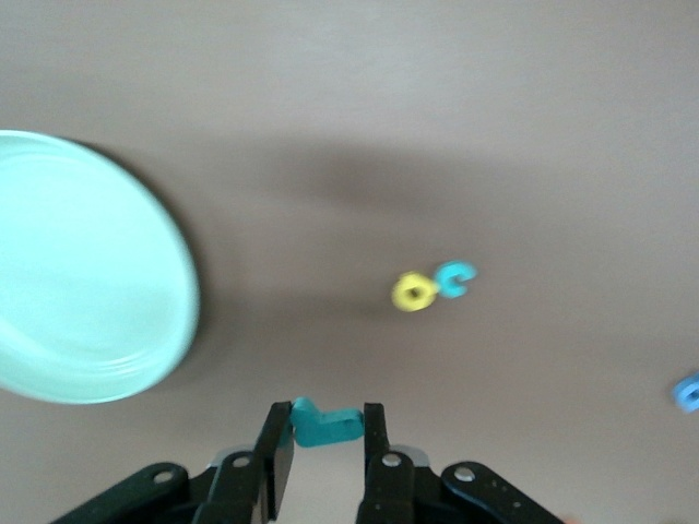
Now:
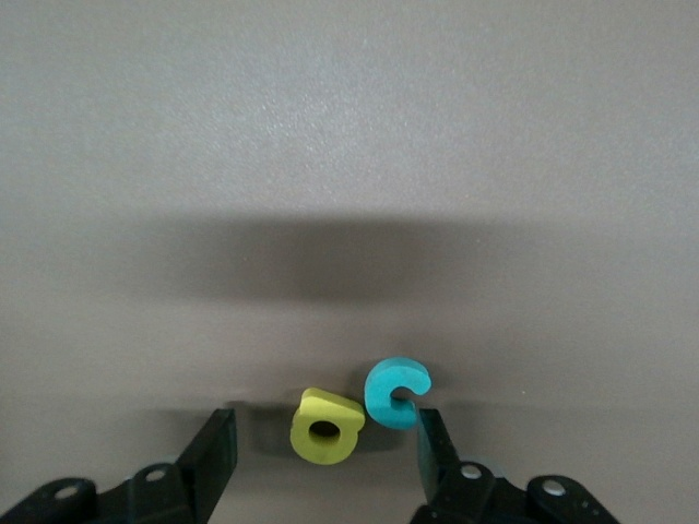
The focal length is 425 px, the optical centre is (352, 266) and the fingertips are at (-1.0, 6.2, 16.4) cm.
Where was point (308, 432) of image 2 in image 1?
[403, 294]
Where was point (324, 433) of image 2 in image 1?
[413, 295]
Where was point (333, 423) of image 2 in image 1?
[419, 289]
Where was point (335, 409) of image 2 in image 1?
[421, 282]
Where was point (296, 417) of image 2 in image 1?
[395, 286]
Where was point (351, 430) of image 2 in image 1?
[430, 293]
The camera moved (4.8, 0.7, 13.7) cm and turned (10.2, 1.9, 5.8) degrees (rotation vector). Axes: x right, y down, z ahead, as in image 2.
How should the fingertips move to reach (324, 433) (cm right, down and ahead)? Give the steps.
Match in image 1: (413, 295)
Lens distortion: small
Without the rotation = (413, 295) rotated by (-10.2, -1.9, -5.8) degrees = (407, 367)
Parallax in x = 407 − 324 = 83 px
Pixels from centre = 407 − 352 = 55 px
Depth = (focal length × move right − pixels from centre × move ahead) / parallax = (425 × 4.8 − 55 × 13.7) / 83 = (2040 − 753.5) / 83 = 1286.5 / 83 = 15.5 cm
Right of the camera = (x − centre x) × depth / focal length = (324 − 352) × 15.5 / 425 = -1.0 cm
Down from the camera = (y − centre y) × depth / focal length = (433 − 266) × 15.5 / 425 = 6.1 cm
Offset = (right, down, depth) − fingertips = (-1.0, 6.1, 15.5) − (-1.0, 6.2, 16.4) = (0.0, -0.1, -0.9) cm
Between the fingers? yes
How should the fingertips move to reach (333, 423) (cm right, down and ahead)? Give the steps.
Match in image 1: (419, 289)
Lens distortion: small
Without the rotation = (419, 289) rotated by (-10.2, -1.9, -5.8) degrees = (412, 360)
Parallax in x = 412 − 333 = 79 px
Pixels from centre = 412 − 352 = 60 px
Depth = (focal length × move right − pixels from centre × move ahead) / parallax = (425 × 4.8 − 60 × 13.7) / 79 = (2040 − 822) / 79 = 1218 / 79 = 15.4 cm
Right of the camera = (x − centre x) × depth / focal length = (333 − 352) × 15.4 / 425 = -0.7 cm
Down from the camera = (y − centre y) × depth / focal length = (423 − 266) × 15.4 / 425 = 5.7 cm
Offset = (right, down, depth) − fingertips = (-0.7, 5.7, 15.4) − (-1.0, 6.2, 16.4) = (0.3, -0.5, -1.0) cm
Between the fingers? yes
